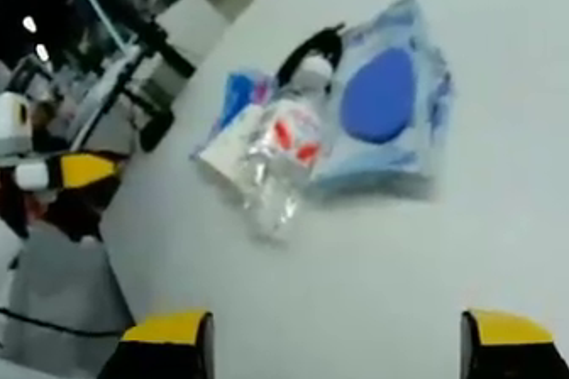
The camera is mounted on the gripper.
how long is the bottle @ [283, 151]
Around 0.17 metres.

How wide should I open the fingers to get around the bottle @ [283, 151]?
Around 0.06 metres.

